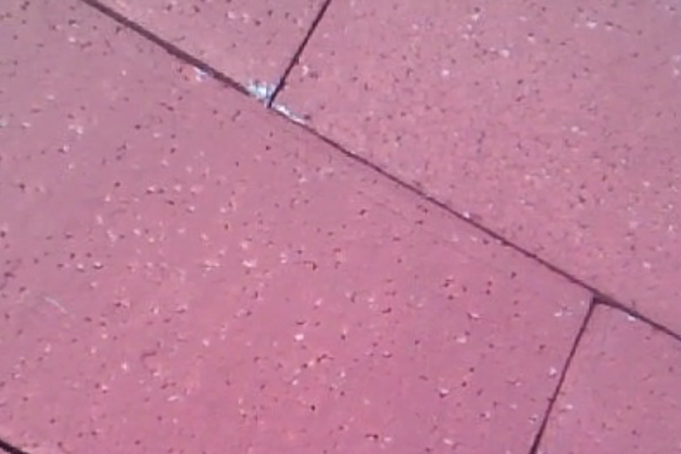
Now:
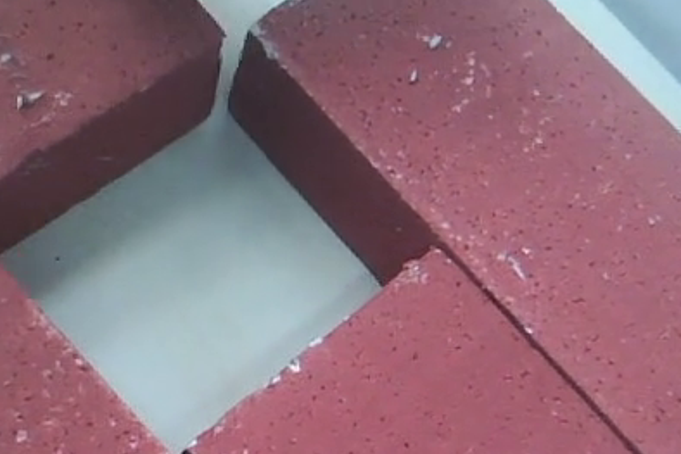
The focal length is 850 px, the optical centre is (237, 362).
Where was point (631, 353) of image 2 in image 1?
out of view
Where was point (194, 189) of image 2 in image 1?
out of view
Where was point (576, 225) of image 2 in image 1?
out of view
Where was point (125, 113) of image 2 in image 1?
out of view
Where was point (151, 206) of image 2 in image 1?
out of view
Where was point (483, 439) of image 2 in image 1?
out of view
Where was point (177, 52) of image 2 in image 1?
out of view
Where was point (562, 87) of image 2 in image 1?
out of view
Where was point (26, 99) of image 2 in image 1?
out of view
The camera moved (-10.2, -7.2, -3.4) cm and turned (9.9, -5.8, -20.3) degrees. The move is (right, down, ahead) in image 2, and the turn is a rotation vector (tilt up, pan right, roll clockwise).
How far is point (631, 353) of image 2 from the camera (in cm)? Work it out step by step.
Same point in image 1: out of view, so can't triangulate
Depth ≈ 30.2 cm
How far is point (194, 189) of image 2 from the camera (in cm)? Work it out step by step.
Same point in image 1: out of view, so can't triangulate
Depth ≈ 34.9 cm
